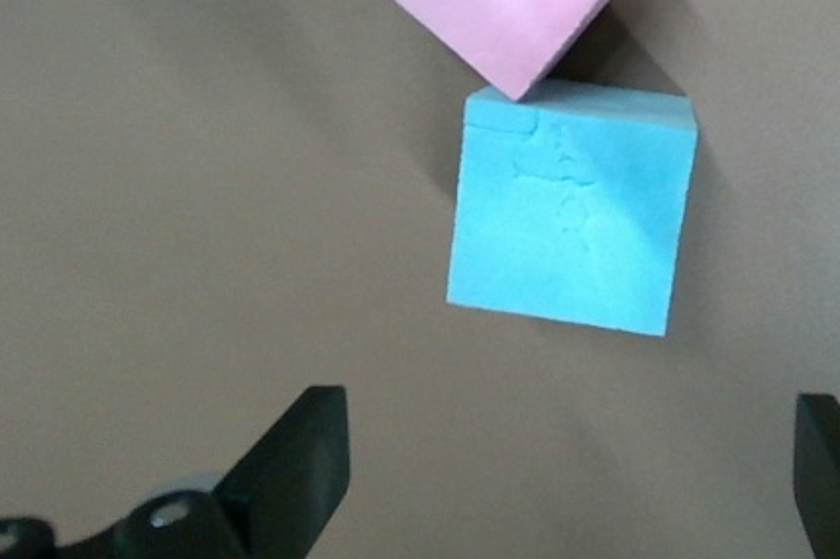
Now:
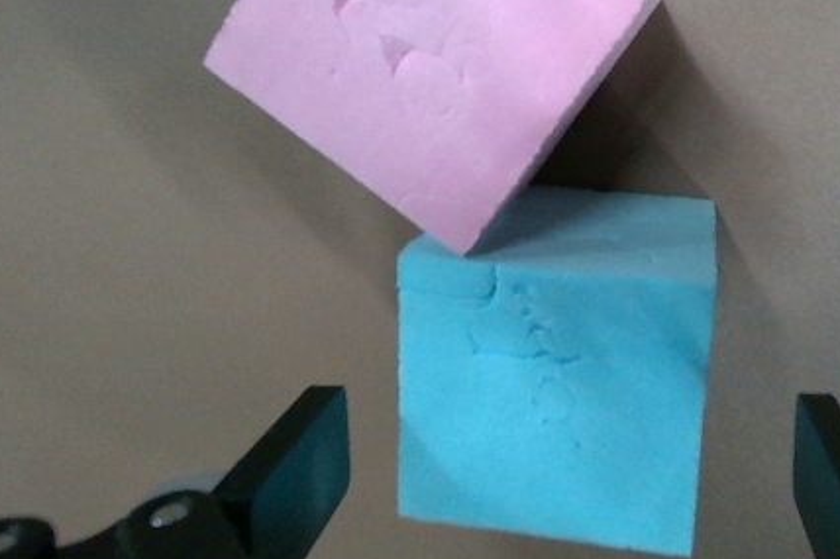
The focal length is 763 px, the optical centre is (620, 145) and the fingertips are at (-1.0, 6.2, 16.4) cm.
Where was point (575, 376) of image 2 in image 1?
[590, 195]
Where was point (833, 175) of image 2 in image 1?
[781, 82]
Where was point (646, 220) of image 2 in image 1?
[641, 102]
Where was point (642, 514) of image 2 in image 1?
[631, 303]
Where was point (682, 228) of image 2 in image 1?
[667, 107]
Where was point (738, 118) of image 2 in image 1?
[713, 34]
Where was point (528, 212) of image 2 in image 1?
[552, 90]
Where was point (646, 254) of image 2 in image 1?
[644, 115]
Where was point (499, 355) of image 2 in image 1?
[535, 178]
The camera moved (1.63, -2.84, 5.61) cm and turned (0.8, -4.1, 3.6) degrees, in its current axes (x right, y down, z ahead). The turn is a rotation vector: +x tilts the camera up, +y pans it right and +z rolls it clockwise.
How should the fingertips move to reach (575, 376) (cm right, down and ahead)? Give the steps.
Match in image 1: (590, 195)
Lens distortion: small
With the camera's turn undone = (590, 195) rotated by (-0.8, 4.1, -3.6) degrees = (648, 206)
Shift in y = 206 − 376 = -170 px
Pixels from centre = 206 − 145 = 61 px
Depth = (focal length × move down − pixels from centre × move ahead) ÷ shift = (763 × (-2.84) − 61 × 5.61) ÷ (-170) = (-2166.92 − 342.21) ÷ (-170) = -2509.13 ÷ (-170) = 14.8 cm
Right of the camera = (x − centre x) × depth ÷ focal length = (575 − 620) × 14.8 ÷ 763 = -0.9 cm
Down from the camera = (y − centre y) × depth ÷ focal length = (376 − 145) × 14.8 ÷ 763 = 4.5 cm
From the fingertips = (right, down, depth) − fingertips = (-0.9, 4.5, 14.8) − (-1.0, 6.2, 16.4) = (0.1, -1.7, -1.6) cm
Is that point where the fingertips would close? no
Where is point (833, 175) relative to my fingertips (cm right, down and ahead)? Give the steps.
Match in image 1: (781, 82)
Lens distortion: small
With the camera's turn undone = (781, 82) rotated by (-0.8, 4.1, -3.6) degrees = (835, 80)
Shift in y = 80 − 175 = -95 px
Pixels from centre = 80 − 145 = -65 px
Depth = (focal length × move down − pixels from centre × move ahead) ÷ shift = (763 × (-2.84) − (-65) × 5.61) ÷ (-95) = (-2166.92 − (-364.65)) ÷ (-95) = -1802.27 ÷ (-95) = 19.0 cm
Right of the camera = (x − centre x) × depth ÷ focal length = (833 − 620) × 19.0 ÷ 763 = 5.3 cm
Down from the camera = (y − centre y) × depth ÷ focal length = (175 − 145) × 19.0 ÷ 763 = 0.7 cm
From the fingertips = (right, down, depth) − fingertips = (5.3, 0.7, 19.0) − (-1.0, 6.2, 16.4) = (6.3, -5.5, 2.6) cm
Is that point where the fingertips would close? no
